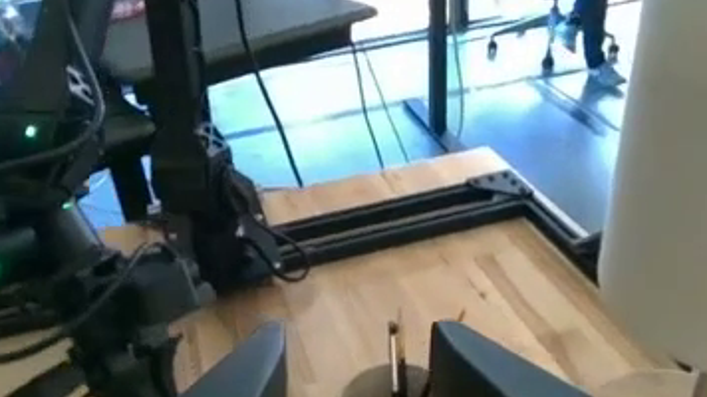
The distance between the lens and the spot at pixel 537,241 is 746 mm.
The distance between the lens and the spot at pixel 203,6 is 1220 mm.
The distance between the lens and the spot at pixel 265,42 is 1044 mm.
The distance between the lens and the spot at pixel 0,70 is 1150 mm.
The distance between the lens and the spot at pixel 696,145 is 303 mm.
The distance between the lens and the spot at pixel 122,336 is 433 mm.
